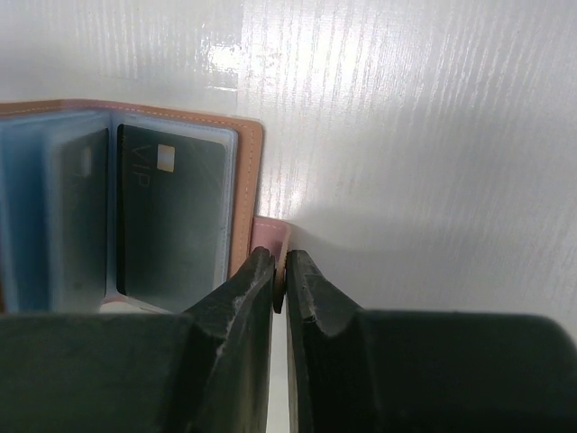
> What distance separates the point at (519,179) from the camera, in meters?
0.132 m
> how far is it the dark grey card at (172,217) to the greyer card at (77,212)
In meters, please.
0.035 m
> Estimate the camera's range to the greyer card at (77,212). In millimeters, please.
131 mm
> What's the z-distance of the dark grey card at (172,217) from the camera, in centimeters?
14.4 cm
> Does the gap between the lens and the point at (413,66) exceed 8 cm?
yes
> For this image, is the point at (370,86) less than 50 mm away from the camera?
no
